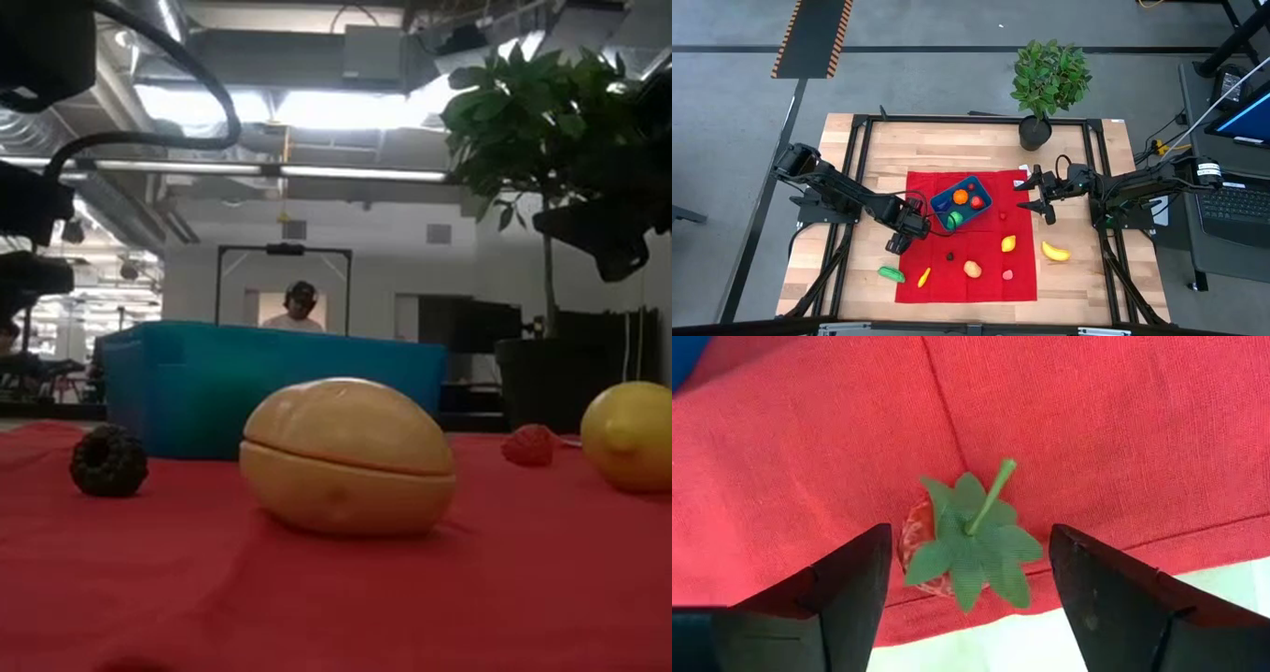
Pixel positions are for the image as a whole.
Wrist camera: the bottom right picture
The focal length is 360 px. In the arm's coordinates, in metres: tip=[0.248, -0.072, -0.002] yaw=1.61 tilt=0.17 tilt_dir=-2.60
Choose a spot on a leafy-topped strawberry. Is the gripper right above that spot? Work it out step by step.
Leafy-topped strawberry: at (964, 540)
Where the gripper would land: (973, 539)
Gap right in the picture: about -0.003 m
Gap up in the picture: about 0.005 m
Picture right, in the arm's axes = (cos(yaw), sin(yaw)) = (cos(1.61), sin(1.61)) = (-0.039, 0.999)
Picture up, in the arm's axes = (-sin(yaw), cos(yaw)) = (-0.999, -0.039)
Move = gap right * picture right + gap up * picture up = -0.003 * (-0.039, 0.999) + 0.005 * (-0.999, -0.039) = (-0.005, -0.003) m
New position = tip + move = (0.248, -0.072) + (-0.005, -0.003) = (0.243, -0.075) m
Length of the move = sqrt((-0.005)^2 + (-0.003)^2) = 0.006 m
Lined up (within 0.02 m)? 0.006 < 0.02, so yes
